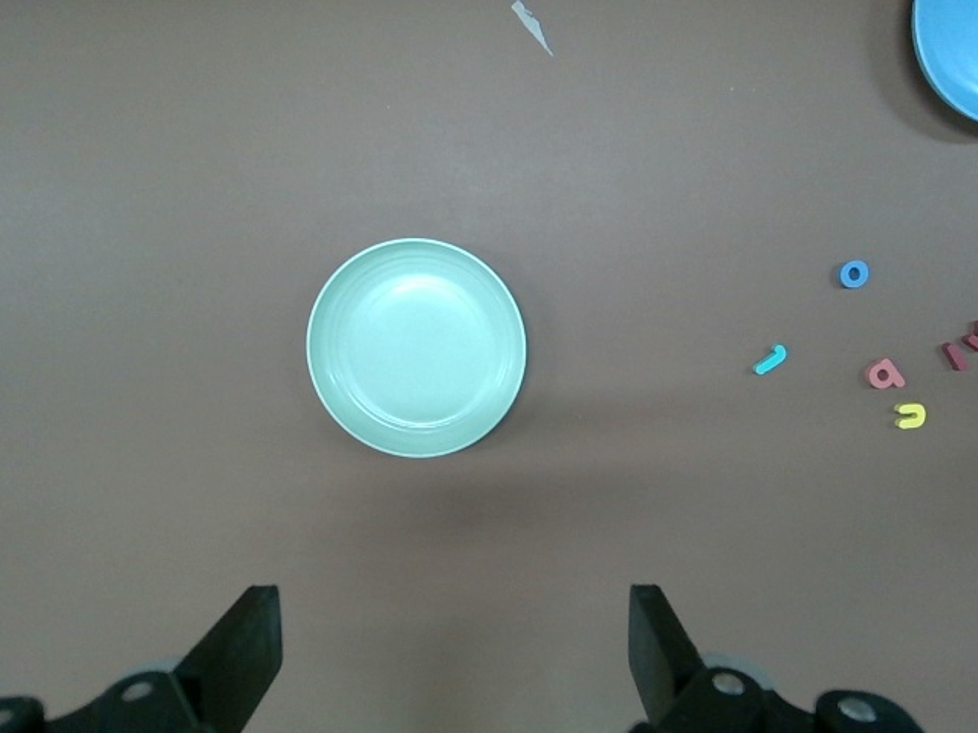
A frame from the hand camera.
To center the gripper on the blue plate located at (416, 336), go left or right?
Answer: left
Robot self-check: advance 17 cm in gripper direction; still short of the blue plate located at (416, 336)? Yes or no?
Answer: yes
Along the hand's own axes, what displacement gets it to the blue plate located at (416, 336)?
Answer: left by 6.1 cm, up by 6.2 cm and forward by 38.9 cm
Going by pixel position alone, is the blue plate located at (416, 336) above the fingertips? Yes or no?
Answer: yes
